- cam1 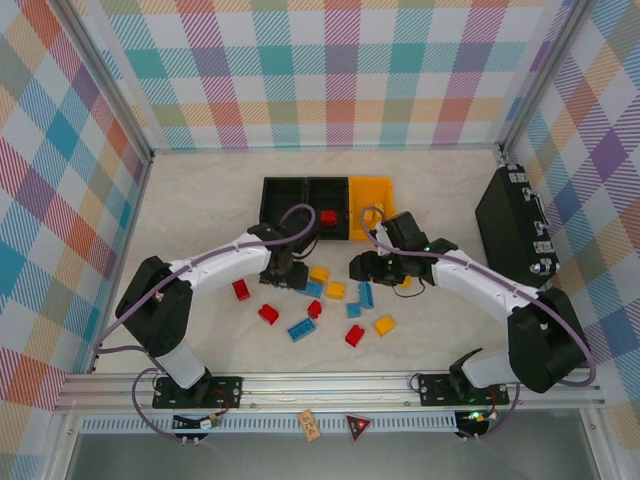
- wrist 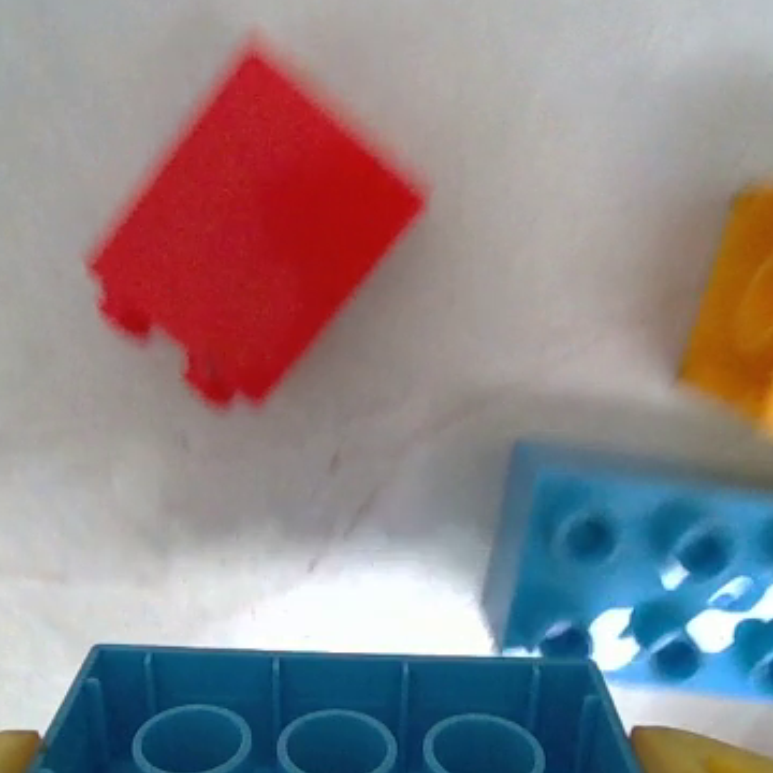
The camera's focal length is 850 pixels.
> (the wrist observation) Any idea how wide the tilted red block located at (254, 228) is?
around 3.1cm
